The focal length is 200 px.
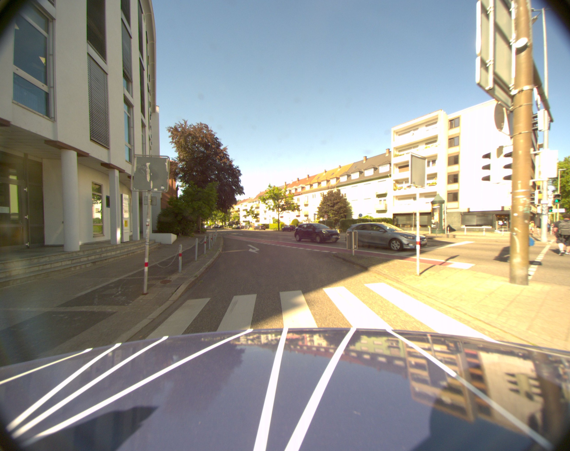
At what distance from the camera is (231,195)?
31088 millimetres

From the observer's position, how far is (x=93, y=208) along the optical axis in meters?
10.1

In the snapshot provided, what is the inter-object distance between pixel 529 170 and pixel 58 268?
1234 cm

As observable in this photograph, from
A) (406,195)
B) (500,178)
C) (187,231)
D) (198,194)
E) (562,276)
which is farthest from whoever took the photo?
(406,195)

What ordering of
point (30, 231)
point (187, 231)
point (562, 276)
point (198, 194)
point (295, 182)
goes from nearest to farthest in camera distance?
point (562, 276) → point (30, 231) → point (187, 231) → point (198, 194) → point (295, 182)

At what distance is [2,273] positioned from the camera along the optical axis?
505 centimetres

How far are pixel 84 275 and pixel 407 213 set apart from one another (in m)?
38.7

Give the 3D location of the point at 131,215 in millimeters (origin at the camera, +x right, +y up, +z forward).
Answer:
(-8791, 667, 11397)

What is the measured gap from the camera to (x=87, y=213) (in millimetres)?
9392

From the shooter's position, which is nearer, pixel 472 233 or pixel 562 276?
pixel 562 276

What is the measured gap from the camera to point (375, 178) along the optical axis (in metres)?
38.6

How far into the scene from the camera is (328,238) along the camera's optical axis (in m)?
14.3

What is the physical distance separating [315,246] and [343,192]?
115ft

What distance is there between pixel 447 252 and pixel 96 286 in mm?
14018

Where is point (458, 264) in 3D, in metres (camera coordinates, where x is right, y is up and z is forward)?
(6.26, -1.33, 7.28)

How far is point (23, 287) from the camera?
491 centimetres

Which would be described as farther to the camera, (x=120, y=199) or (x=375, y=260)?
(x=120, y=199)

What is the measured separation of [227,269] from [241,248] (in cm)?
697

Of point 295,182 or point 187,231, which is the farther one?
point 295,182

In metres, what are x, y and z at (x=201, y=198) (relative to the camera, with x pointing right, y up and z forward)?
(-10.09, 3.45, 23.80)

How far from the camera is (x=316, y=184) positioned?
53927 mm

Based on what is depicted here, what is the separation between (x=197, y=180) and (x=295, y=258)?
74.0 ft

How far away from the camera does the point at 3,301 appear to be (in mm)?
4233
